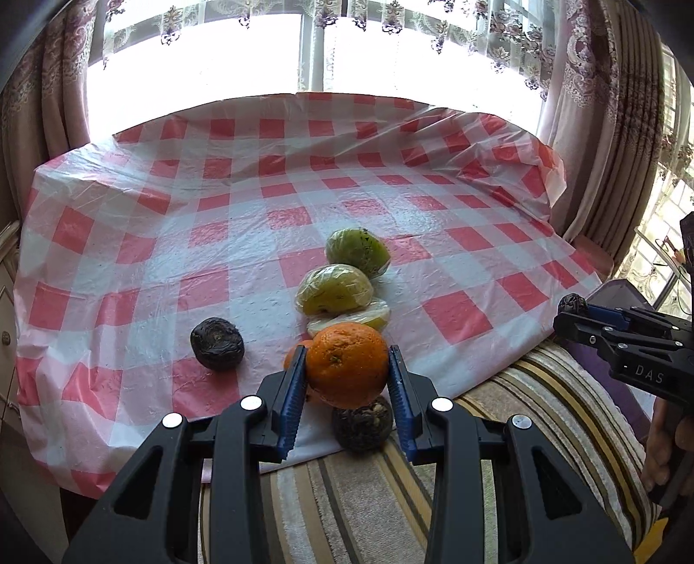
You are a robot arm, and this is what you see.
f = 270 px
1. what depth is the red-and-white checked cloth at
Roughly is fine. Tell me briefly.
37 centimetres or so.
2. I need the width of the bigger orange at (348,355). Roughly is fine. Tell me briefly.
3 centimetres or so.
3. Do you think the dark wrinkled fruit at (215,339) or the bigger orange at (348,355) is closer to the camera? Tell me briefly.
That would be the bigger orange.
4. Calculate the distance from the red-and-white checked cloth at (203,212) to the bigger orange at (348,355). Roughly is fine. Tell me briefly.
Roughly 38 centimetres in a straight line.
